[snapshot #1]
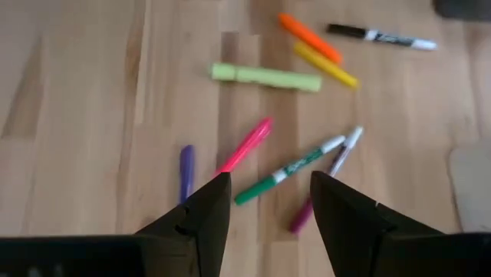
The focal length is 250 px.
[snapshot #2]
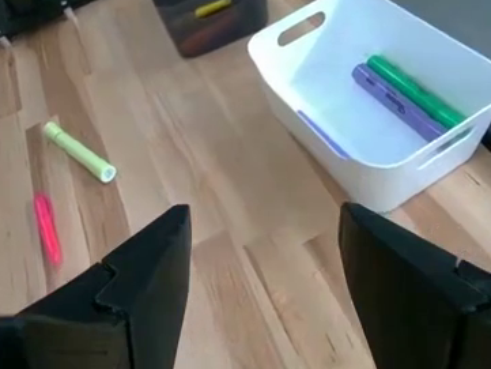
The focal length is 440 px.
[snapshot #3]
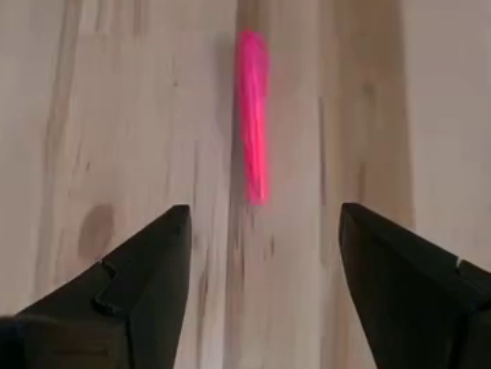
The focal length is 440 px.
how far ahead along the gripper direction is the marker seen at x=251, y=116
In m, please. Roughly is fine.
0.11 metres
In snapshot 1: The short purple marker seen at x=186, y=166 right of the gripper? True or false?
False
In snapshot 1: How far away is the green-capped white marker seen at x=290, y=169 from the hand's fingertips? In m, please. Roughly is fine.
0.15 metres
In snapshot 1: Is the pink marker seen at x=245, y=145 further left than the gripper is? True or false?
True
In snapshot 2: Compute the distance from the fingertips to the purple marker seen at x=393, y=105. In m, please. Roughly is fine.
0.35 metres
